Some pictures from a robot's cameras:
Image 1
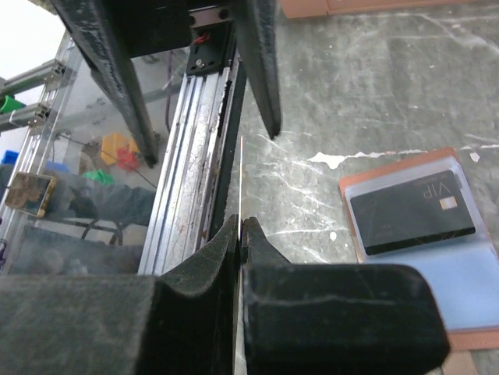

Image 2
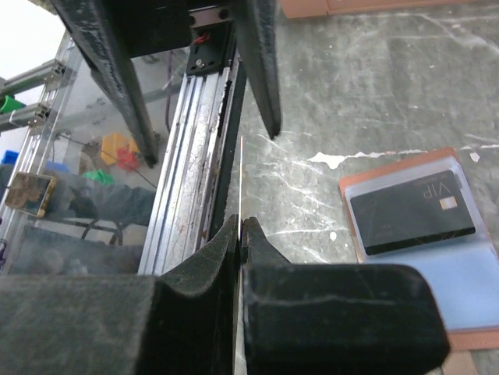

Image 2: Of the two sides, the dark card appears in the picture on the right.
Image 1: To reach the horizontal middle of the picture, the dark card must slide left.
